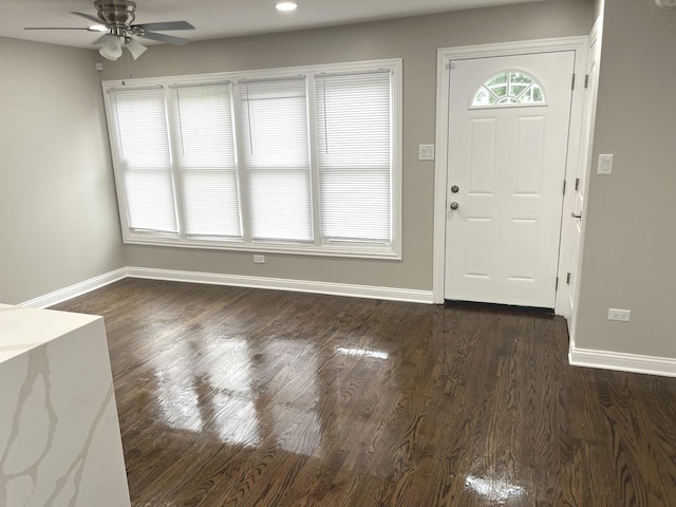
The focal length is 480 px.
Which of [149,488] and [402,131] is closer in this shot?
[149,488]

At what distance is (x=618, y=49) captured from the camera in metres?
2.72

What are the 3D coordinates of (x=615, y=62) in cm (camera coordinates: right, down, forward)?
(158, -109, 274)

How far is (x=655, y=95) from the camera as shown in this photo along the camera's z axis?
2.72 m

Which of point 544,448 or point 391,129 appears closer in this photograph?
point 544,448

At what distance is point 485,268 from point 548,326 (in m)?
0.69

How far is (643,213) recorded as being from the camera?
113 inches

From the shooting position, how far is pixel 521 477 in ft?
7.08

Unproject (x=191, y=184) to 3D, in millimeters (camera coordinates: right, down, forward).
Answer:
(-1522, -720, 5004)

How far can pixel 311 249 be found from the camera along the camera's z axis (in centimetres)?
468

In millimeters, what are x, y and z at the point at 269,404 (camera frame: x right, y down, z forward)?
(-398, 879, 2809)

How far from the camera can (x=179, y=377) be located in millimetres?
3164

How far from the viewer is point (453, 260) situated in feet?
13.9

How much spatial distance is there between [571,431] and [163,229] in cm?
434

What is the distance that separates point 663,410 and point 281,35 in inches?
156

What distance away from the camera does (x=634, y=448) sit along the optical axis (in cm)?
233

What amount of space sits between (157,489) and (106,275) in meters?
3.64

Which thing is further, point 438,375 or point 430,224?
point 430,224

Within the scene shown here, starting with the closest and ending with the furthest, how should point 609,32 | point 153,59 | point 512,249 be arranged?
point 609,32 → point 512,249 → point 153,59

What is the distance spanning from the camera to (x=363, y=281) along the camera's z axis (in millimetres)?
4570

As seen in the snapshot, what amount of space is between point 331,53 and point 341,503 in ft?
11.5

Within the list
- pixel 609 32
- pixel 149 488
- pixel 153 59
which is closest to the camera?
pixel 149 488

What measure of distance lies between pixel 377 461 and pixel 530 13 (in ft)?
10.8
